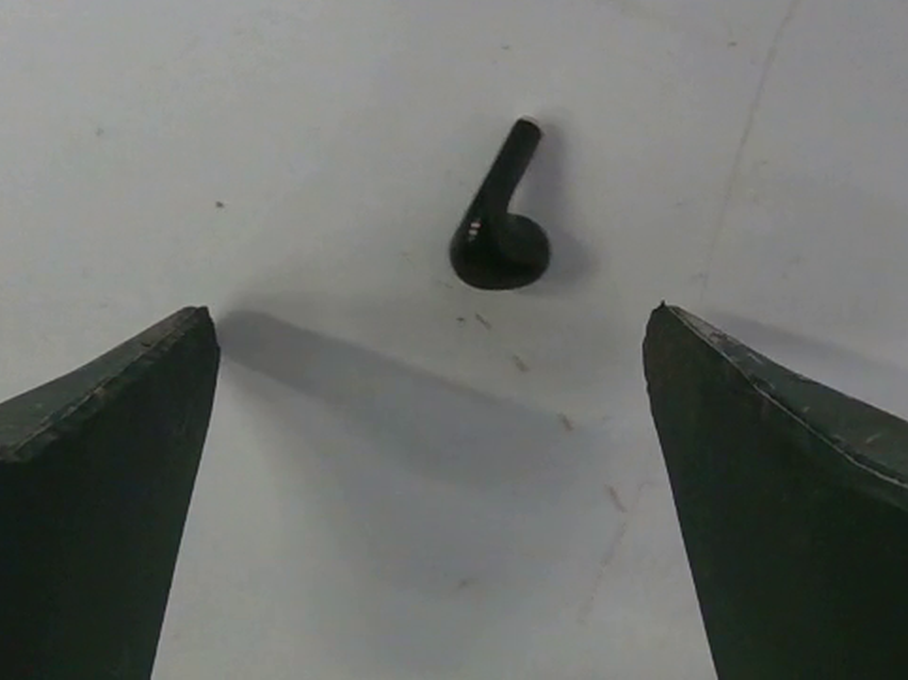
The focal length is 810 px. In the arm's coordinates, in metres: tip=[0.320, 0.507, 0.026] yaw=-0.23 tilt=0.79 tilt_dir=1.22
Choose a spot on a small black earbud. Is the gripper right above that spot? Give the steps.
Small black earbud: pixel (500, 251)
Spot straight below the gripper: (426, 318)
Offset right in the image: about 0.011 m
Offset up in the image: about 0.015 m
Image right, in the arm's axes = (cos(yaw), sin(yaw)) = (cos(-0.23), sin(-0.23)) = (0.974, -0.228)
Image up, in the arm's axes = (-sin(yaw), cos(yaw)) = (0.228, 0.974)
Move = offset right * image right + offset up * image up = 0.011 * (0.974, -0.228) + 0.015 * (0.228, 0.974) = (0.014, 0.012) m
Target = tip + move = (0.320, 0.507) + (0.014, 0.012) = (0.334, 0.519) m
Distance to move = sqrt(0.014^2 + 0.012^2) = 0.018 m
Lined up (within 0.02 m)? 0.018 < 0.02, so yes
